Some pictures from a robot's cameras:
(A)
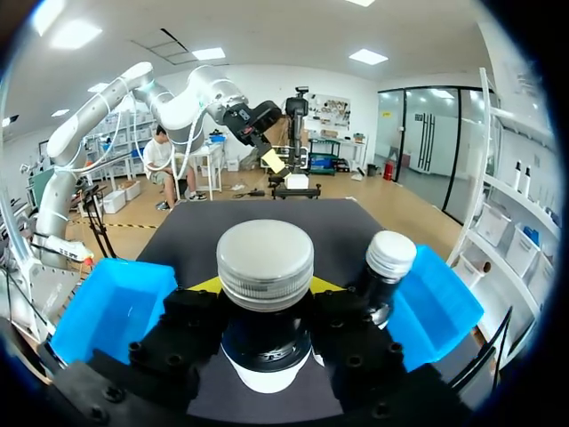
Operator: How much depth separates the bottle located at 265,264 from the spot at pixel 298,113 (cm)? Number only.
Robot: 214
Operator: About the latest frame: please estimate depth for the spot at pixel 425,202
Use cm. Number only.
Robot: 270
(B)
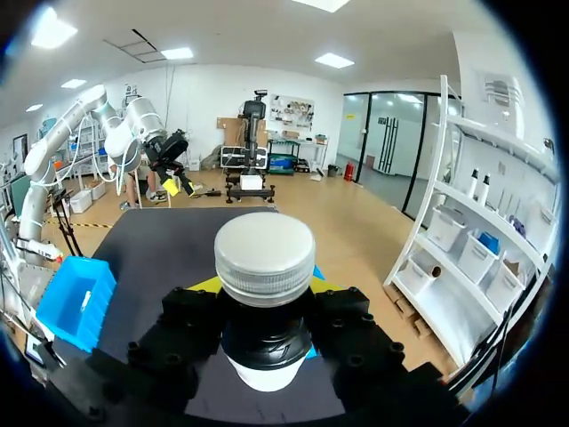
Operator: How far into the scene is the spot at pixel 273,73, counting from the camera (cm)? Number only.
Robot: 363
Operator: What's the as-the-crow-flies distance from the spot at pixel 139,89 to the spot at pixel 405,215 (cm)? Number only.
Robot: 635
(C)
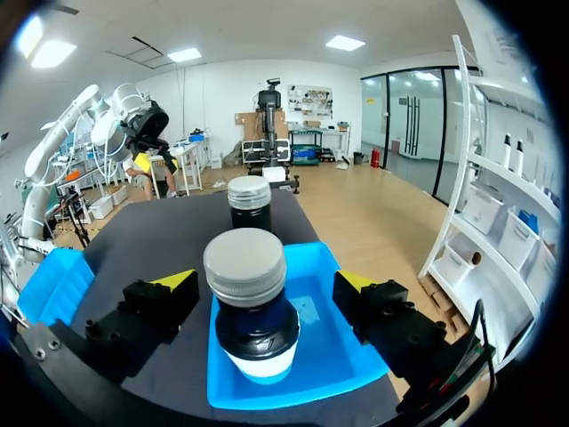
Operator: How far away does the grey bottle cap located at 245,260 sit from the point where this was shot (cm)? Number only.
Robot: 8
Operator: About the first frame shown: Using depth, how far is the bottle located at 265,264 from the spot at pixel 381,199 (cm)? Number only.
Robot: 326
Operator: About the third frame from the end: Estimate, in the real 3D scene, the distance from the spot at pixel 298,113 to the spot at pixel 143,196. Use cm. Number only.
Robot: 274
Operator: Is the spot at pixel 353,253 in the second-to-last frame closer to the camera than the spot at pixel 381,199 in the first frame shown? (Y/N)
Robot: Y.
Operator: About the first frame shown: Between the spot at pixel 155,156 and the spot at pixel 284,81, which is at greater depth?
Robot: spot at pixel 284,81
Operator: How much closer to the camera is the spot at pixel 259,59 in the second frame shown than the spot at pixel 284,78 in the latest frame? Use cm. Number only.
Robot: 53
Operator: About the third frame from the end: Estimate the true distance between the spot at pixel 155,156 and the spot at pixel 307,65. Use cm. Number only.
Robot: 375
